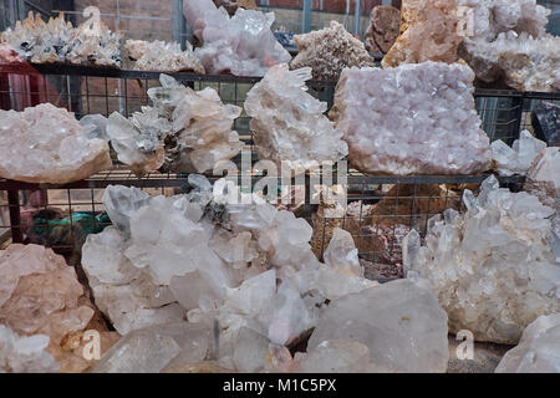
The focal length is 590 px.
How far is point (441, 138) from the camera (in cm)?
106.2
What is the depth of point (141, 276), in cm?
85.6
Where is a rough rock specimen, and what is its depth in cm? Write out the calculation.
Position in the image: (214, 269)
Edge pixels: (85, 246), (376, 284)
Size in the image = √((376 - 85)² + (284 - 246)²) = 293 px
Actual size ≈ 42.0 cm
Depth = focal length · actual size / size in the image = 590 · 42.0 / 293 = 84.6 cm
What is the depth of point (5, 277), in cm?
82.3
